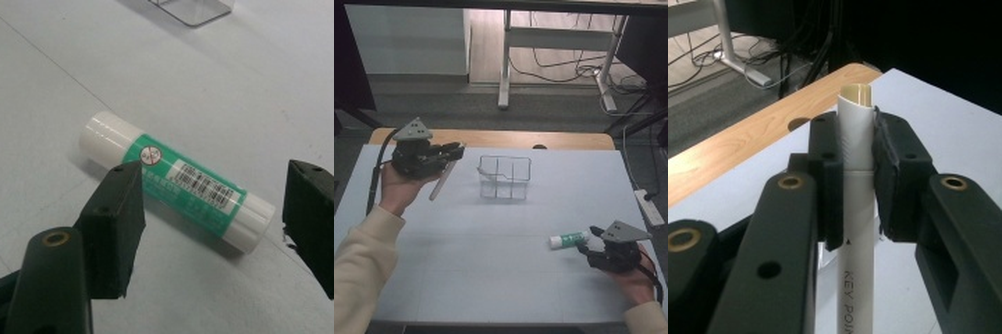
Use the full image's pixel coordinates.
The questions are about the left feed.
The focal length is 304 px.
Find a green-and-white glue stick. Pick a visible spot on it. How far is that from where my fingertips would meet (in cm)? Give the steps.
Where the fingertips would meet: pixel (211, 184), depth ≈ 11.2 cm
Green-and-white glue stick: pixel (177, 183), depth ≈ 13.5 cm
Forward = object depth - fingertip depth = 13.5 - 11.2 = 2.3 cm
Right of the fingertips ≈ -1.3 cm
Down from the fingertips ≈ 0.1 cm
Total distance = √(forward² + right² + down²) = √(2.3² + (-1.3)² + 0.1²) = 2.6 cm
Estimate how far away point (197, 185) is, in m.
0.134
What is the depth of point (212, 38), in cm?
24.9
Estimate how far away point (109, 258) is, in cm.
7.1
